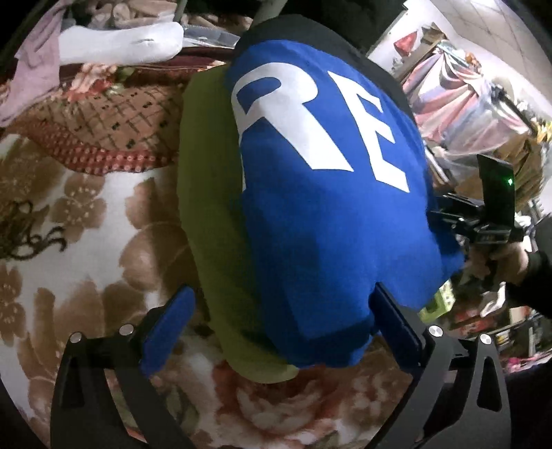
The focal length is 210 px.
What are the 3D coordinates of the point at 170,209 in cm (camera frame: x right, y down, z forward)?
(-11.0, -1.9, 19.4)

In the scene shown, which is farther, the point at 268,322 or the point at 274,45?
the point at 274,45

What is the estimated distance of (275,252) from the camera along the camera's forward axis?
0.094m

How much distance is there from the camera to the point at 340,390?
173 mm

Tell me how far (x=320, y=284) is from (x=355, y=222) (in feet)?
0.108

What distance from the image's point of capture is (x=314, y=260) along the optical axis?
0.088 m

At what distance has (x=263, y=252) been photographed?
0.099 metres

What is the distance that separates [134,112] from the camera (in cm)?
21.7

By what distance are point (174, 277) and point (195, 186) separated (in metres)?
0.083

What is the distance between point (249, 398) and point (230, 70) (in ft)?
0.951

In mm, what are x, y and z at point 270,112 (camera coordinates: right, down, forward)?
(-5, -64, 106)

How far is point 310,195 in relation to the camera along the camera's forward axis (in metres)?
0.094

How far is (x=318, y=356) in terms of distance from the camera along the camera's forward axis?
0.283ft

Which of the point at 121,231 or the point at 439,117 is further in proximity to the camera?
the point at 439,117

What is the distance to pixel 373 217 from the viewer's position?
0.105 metres

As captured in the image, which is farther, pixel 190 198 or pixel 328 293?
pixel 190 198

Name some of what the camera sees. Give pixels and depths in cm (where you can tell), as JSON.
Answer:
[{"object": "black sleeve", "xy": [531, 276]}, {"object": "blue garment", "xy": [321, 221], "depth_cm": 9.1}, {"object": "floral blanket", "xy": [86, 214]}]

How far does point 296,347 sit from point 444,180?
200.1cm
